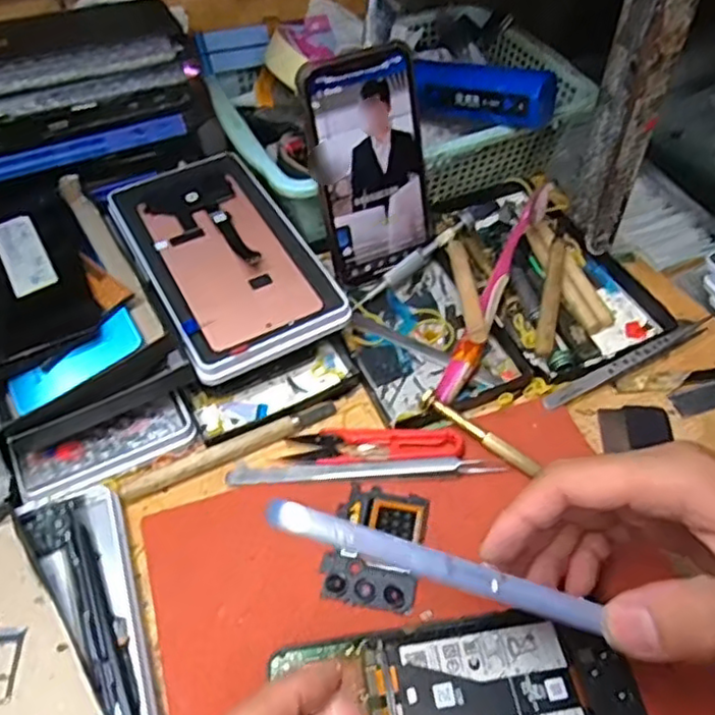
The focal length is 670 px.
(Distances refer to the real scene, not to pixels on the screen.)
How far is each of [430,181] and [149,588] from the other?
33.2cm

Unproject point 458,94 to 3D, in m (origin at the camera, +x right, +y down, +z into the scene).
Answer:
(0.071, -0.184, 0.472)

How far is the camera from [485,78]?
0.46 metres

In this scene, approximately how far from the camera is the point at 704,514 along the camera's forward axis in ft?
0.77

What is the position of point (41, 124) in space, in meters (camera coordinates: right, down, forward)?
(-0.200, -0.147, 0.427)

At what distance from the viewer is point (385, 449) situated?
1.264 feet

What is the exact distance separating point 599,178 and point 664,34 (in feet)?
0.32

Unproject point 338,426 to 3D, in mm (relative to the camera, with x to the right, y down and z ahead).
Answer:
(-11, 42, 410)

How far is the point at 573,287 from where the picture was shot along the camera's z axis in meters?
0.46

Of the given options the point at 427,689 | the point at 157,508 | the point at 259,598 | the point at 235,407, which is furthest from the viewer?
the point at 235,407

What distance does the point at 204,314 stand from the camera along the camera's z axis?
0.41 meters

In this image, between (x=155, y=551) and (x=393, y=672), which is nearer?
(x=393, y=672)

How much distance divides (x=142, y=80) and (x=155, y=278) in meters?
0.13

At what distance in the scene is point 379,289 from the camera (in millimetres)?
464

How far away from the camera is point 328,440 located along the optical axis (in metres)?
0.40

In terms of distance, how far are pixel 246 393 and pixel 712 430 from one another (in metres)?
0.28

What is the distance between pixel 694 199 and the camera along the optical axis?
2.213 ft

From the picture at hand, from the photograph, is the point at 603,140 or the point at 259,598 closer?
the point at 259,598

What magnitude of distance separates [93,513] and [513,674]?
0.23 metres

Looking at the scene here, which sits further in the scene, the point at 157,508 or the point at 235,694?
the point at 157,508

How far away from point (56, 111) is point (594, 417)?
0.38 metres

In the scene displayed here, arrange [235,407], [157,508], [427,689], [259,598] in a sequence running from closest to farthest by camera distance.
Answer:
[427,689] → [259,598] → [157,508] → [235,407]

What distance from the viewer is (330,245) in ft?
1.49
